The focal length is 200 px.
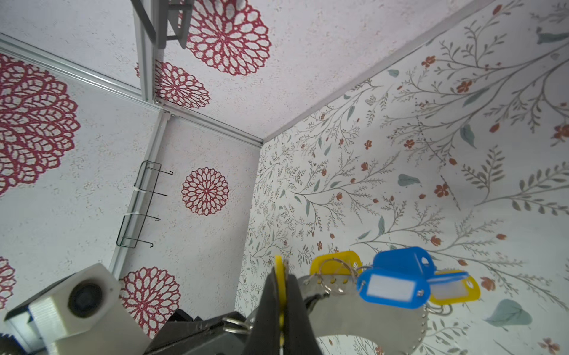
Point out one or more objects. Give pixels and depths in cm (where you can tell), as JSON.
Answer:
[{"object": "yellow key", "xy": [279, 268], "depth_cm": 9.2}, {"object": "blue key", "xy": [394, 287]}, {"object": "flat grey keyring", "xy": [372, 314]}]

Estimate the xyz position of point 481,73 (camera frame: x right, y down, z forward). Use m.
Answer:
(0.251, -0.118, 0.251)

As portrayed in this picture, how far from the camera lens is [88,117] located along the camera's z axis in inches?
23.58

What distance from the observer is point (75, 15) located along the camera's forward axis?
42.9 cm

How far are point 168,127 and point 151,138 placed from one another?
72mm

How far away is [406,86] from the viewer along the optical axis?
33.5 centimetres

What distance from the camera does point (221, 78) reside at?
553 mm

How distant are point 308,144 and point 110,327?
0.474m

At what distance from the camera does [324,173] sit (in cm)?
45.7

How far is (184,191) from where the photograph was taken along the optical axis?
0.710 metres

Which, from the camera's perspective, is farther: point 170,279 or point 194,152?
point 194,152

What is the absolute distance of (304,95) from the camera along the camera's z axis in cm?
56.6

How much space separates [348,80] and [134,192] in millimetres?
686

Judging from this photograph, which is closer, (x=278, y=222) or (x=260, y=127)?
(x=278, y=222)

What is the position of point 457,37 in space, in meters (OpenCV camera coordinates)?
(0.251, -0.182, 0.284)

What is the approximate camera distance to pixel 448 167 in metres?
0.257

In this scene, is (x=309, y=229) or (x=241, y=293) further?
(x=241, y=293)

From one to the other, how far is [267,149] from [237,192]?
0.208 metres
